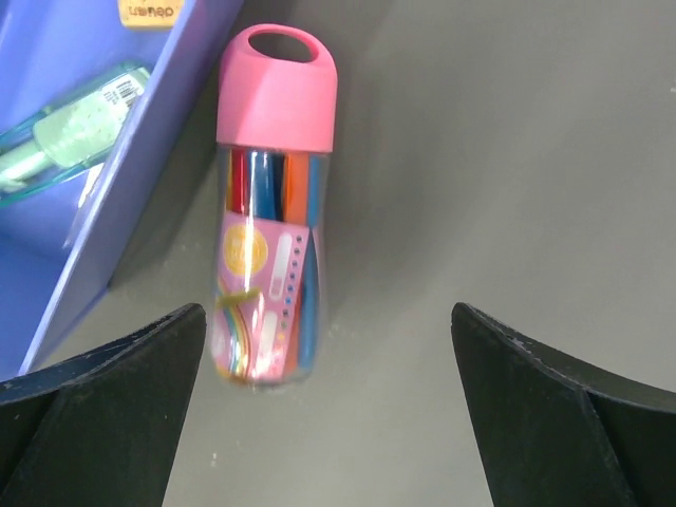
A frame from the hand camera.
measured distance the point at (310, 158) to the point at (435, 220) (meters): 0.074
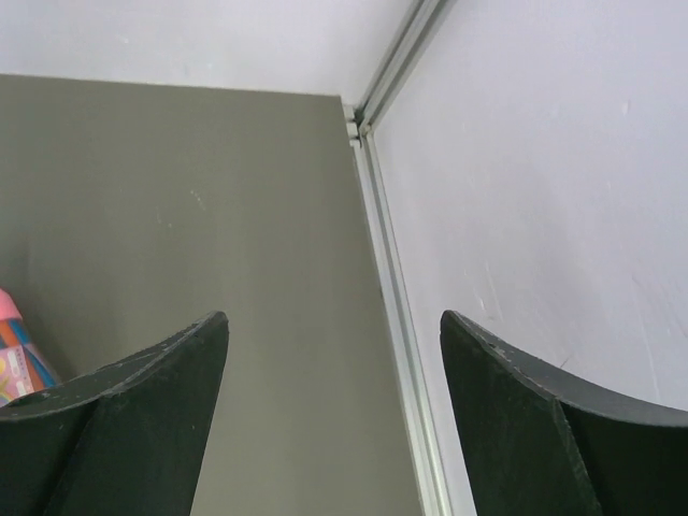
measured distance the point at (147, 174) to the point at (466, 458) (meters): 0.478
